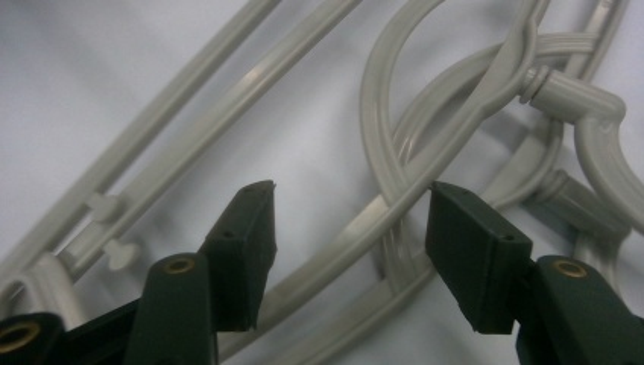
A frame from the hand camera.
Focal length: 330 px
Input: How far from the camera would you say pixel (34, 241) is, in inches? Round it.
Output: Close to 5in.
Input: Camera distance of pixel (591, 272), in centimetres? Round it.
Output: 6cm.
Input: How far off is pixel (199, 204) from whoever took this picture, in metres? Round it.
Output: Somewhere near 0.13m.
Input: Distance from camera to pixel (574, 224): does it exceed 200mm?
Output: nope
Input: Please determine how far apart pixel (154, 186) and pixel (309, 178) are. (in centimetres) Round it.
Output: Around 6cm, point to point.
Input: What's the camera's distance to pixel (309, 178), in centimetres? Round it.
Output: The camera is 13cm from pixel (309, 178).
